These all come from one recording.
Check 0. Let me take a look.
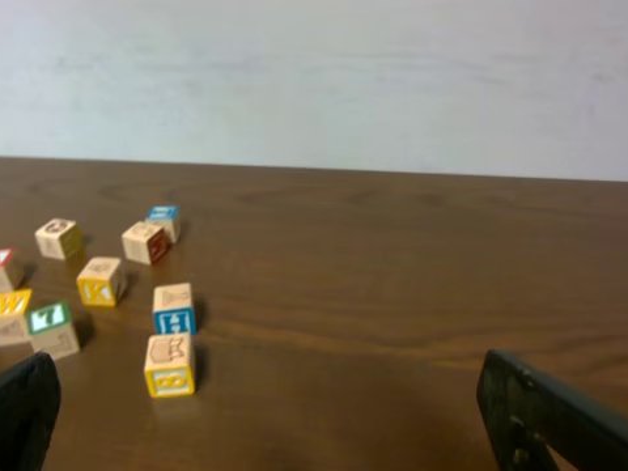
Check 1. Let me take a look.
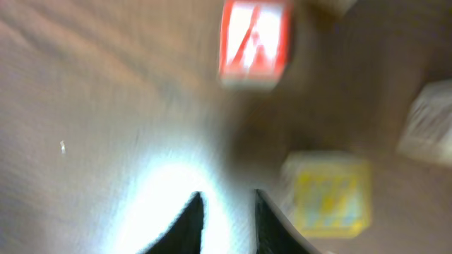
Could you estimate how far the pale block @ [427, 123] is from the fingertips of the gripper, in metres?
0.115 metres.
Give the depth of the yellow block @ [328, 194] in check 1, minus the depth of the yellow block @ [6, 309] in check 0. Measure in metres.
-0.222 metres.
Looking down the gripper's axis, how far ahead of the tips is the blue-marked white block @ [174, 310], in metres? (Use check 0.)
0.197 metres.
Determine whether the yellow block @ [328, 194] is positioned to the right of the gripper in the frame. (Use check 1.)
Yes.
